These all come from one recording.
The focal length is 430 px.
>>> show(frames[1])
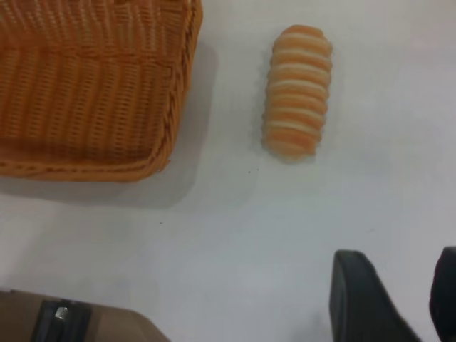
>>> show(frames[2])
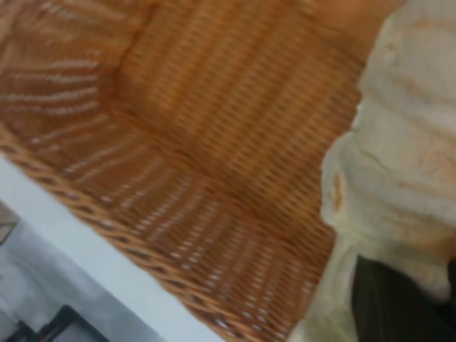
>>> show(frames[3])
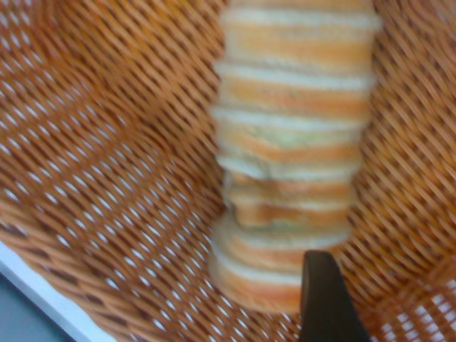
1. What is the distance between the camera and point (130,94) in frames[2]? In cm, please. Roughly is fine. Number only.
31
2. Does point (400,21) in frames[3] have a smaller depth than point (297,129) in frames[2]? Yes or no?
yes
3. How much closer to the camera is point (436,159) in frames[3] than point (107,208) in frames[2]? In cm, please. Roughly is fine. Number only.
4
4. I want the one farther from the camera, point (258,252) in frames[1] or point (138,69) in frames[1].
point (138,69) in frames[1]
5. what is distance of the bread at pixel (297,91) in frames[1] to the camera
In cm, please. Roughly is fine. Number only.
42
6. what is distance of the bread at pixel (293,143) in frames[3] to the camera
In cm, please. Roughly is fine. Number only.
17
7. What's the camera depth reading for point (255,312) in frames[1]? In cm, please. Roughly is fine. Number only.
40
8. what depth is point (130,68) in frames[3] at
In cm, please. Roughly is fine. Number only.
21
